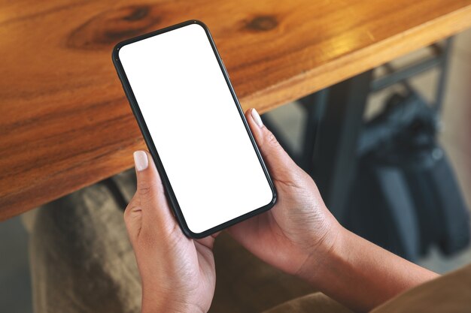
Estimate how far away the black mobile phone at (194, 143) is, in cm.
45.2
